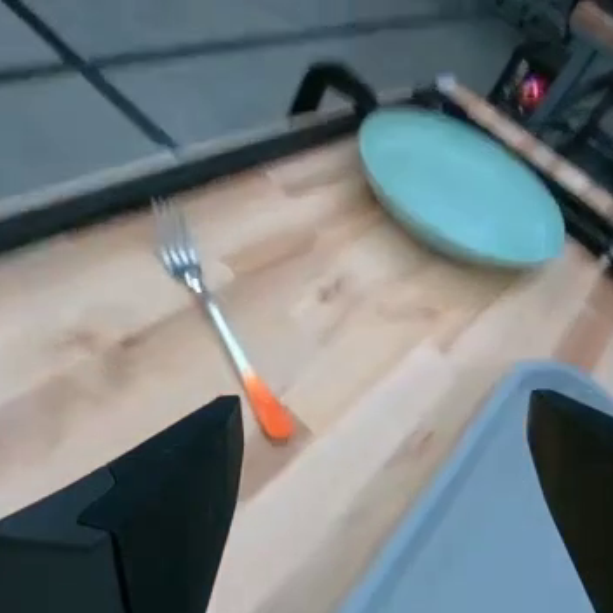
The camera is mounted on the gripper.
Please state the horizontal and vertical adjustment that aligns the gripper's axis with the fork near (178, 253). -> left by 0.130 m / down by 0.044 m
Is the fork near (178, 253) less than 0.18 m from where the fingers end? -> nope
